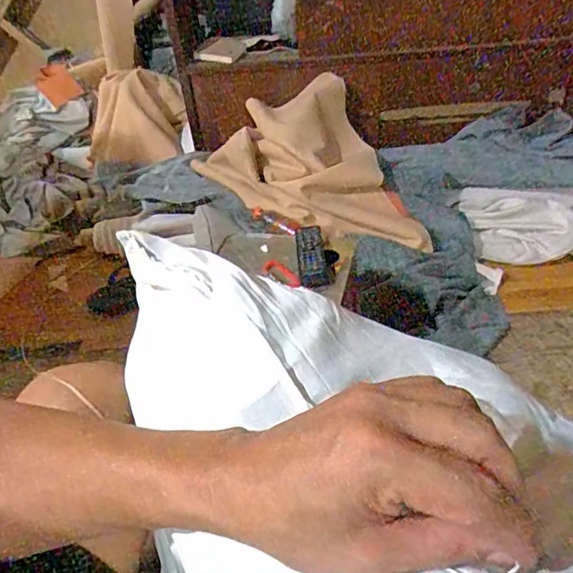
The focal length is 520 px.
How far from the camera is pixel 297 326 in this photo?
12.94 inches

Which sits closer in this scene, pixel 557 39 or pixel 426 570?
pixel 426 570

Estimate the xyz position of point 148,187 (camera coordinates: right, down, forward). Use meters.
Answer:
(-0.347, -0.249, 1.301)

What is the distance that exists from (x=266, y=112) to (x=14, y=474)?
106.0cm

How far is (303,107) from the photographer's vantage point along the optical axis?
3.838 feet

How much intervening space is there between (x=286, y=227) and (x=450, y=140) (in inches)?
19.67

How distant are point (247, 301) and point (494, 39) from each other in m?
1.132

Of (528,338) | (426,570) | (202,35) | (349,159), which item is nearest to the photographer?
(426,570)

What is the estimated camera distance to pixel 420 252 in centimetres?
106.4

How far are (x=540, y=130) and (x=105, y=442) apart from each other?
4.120 ft

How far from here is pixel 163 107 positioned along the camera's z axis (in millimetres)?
1471

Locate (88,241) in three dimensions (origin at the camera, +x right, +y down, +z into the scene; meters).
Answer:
(-0.515, -0.118, 1.342)

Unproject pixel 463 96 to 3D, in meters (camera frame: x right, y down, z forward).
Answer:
(0.424, -0.457, 1.240)

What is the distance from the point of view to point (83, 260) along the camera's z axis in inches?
53.23

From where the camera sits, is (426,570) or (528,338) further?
(528,338)

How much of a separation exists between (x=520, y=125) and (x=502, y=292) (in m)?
0.444

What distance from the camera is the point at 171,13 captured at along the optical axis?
1.482 meters

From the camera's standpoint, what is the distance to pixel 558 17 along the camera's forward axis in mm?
1139

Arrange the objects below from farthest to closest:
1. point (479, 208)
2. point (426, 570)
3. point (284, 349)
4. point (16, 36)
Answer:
point (16, 36)
point (479, 208)
point (284, 349)
point (426, 570)

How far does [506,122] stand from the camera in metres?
1.234

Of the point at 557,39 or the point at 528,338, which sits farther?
the point at 557,39

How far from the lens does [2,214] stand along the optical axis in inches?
53.64

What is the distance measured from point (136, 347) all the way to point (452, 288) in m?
0.768
